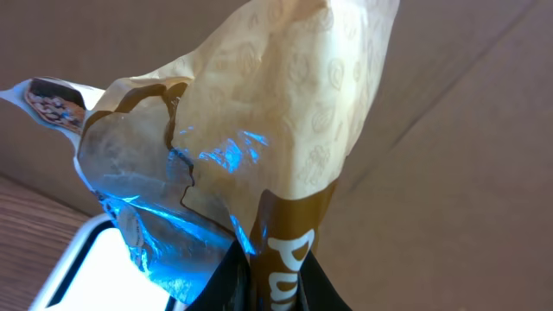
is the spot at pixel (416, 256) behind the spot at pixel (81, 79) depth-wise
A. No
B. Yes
B
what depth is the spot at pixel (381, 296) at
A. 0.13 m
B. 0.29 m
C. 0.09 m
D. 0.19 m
B
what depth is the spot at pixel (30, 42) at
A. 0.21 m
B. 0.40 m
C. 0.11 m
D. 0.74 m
A
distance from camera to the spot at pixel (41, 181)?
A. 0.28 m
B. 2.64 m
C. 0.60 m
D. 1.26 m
A
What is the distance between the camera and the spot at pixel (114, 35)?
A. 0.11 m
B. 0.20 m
B
